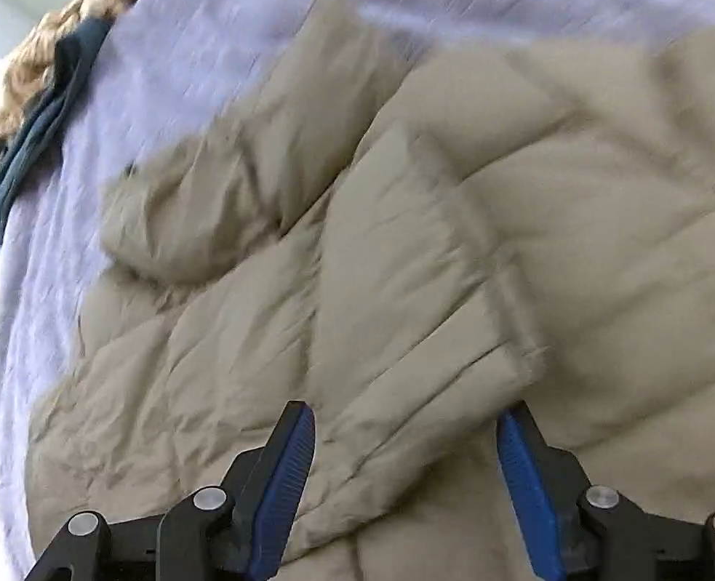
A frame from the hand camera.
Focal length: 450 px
Given 6 cm, is the jacket located at x=707, y=255 nearer the camera than that? -> nope
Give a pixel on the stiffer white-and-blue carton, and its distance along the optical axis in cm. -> not in frame
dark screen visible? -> nope
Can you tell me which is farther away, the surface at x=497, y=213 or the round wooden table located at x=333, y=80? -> round wooden table not visible
